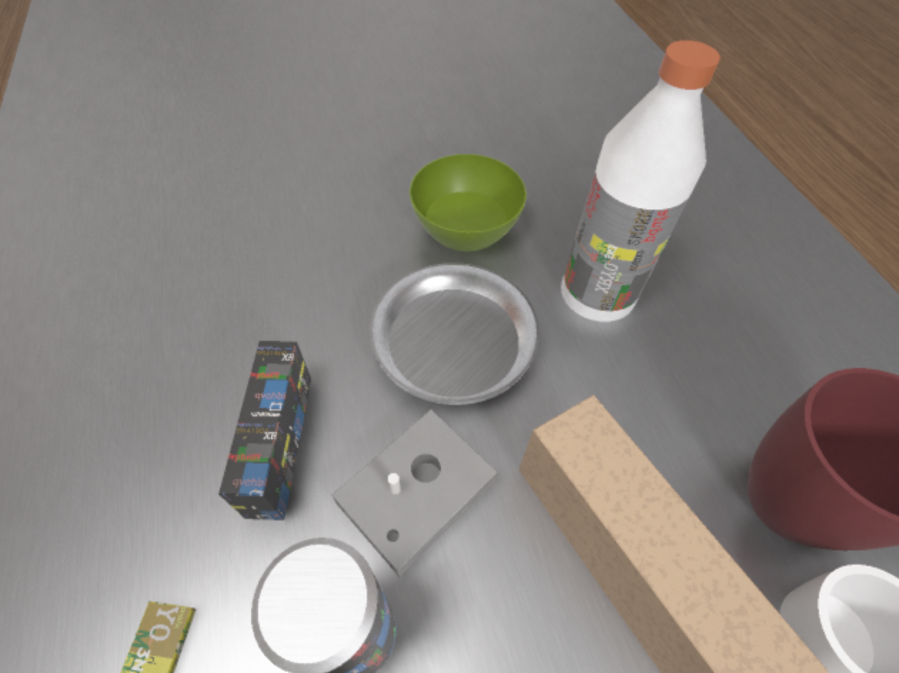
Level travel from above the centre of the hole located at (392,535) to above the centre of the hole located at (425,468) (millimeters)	50
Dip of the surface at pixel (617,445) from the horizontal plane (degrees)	0
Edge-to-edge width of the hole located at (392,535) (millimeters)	8
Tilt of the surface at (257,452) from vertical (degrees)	90
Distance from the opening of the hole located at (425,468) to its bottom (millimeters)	18
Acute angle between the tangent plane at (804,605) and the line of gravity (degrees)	3
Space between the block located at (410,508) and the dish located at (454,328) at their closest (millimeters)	7
